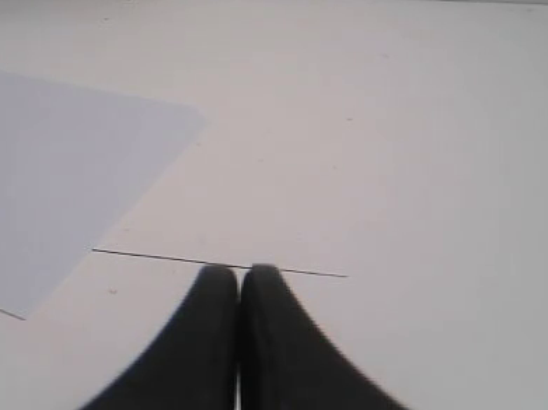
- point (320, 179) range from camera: 0.437m.
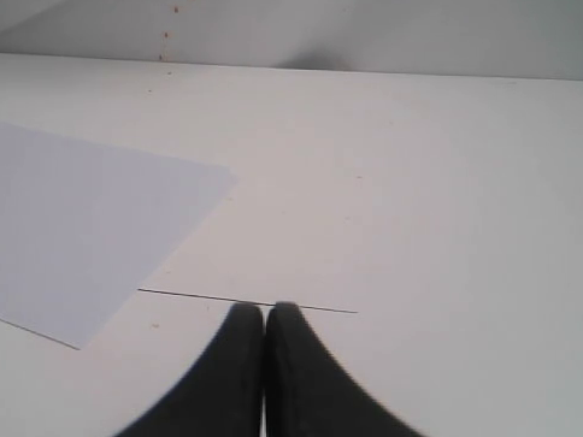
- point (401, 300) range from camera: 0.377m.
